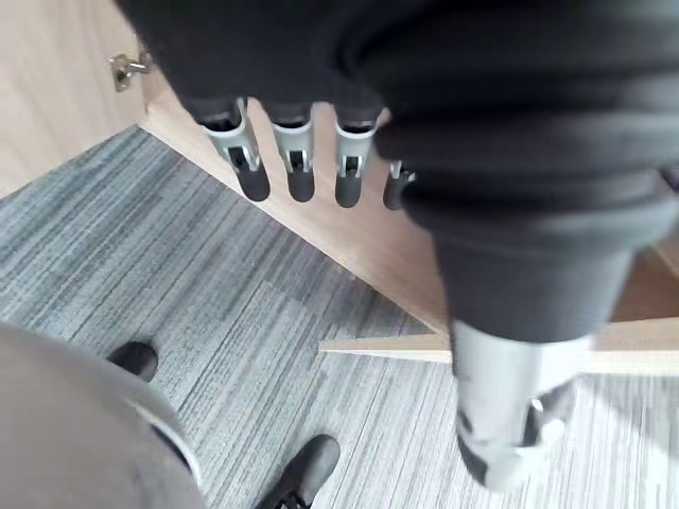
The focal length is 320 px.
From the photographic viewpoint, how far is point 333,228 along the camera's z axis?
25.03 inches

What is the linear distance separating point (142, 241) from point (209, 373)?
24.1 cm

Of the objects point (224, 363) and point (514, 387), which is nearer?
point (514, 387)

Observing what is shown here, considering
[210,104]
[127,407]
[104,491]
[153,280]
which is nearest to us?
[210,104]

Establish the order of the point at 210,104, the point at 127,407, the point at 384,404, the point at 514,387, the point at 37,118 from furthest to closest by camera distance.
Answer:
1. the point at 384,404
2. the point at 37,118
3. the point at 127,407
4. the point at 210,104
5. the point at 514,387

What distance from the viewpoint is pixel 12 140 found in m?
0.341

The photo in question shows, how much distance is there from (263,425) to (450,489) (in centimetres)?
44.2

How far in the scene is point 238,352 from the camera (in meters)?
0.555

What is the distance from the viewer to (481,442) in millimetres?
71

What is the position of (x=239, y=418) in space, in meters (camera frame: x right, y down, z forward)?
(-0.181, 0.259, 0.533)

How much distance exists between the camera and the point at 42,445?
109mm

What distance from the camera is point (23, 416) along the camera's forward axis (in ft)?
0.371

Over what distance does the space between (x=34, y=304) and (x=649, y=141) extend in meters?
0.626

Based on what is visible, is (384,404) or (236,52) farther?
(384,404)

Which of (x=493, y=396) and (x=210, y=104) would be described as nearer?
(x=493, y=396)

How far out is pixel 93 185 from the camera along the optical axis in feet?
1.656

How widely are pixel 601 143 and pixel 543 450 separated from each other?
64 millimetres

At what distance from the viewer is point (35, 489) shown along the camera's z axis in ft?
0.318

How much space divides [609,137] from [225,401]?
59.5 cm

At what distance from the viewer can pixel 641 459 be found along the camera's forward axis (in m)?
1.015

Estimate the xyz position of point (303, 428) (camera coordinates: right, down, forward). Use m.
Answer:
(-0.079, 0.300, 0.577)

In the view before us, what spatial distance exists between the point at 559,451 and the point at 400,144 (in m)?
1.096

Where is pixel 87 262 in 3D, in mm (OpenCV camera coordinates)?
(-390, 0, 481)
